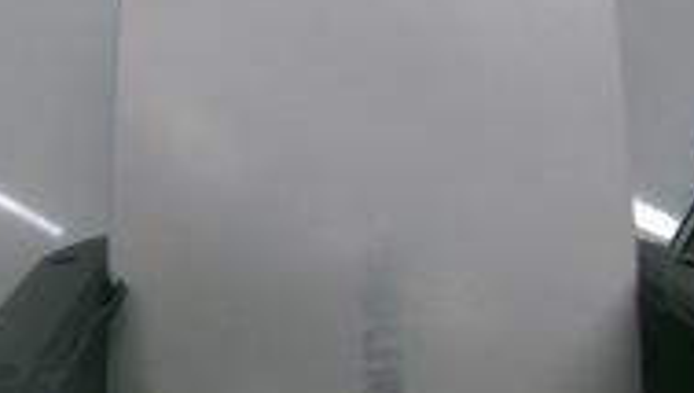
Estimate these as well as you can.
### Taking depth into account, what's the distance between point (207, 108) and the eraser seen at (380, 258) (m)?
0.025 m

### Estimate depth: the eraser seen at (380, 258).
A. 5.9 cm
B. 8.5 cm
B

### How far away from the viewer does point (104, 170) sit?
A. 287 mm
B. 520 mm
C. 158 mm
C

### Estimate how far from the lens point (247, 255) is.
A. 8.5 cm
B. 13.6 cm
A

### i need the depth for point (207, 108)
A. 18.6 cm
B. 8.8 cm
B

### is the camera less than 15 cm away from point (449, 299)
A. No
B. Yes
B

